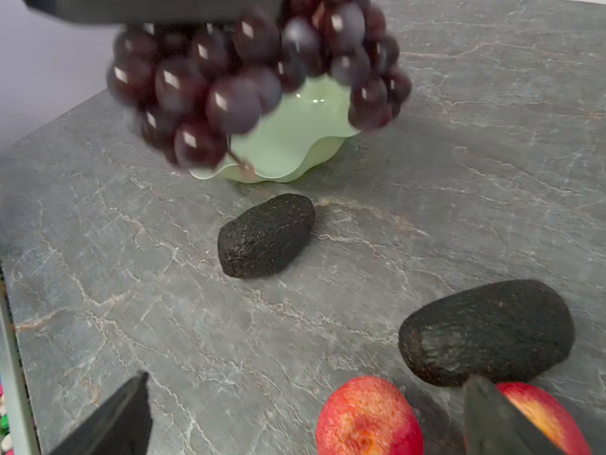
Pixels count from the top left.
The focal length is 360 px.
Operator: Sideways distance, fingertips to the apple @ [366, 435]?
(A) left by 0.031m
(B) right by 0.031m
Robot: (B)
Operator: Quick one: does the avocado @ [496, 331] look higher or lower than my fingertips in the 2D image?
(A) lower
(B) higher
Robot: (B)
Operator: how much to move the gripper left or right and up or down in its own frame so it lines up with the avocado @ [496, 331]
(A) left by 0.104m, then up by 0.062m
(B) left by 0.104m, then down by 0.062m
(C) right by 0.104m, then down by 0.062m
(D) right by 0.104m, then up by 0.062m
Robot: (C)
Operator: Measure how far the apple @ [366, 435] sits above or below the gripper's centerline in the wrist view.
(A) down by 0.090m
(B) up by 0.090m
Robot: (A)
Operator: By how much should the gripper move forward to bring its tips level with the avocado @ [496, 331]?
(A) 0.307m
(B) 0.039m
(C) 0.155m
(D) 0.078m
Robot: (D)
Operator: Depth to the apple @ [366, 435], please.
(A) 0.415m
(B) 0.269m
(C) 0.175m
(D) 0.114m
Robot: (C)
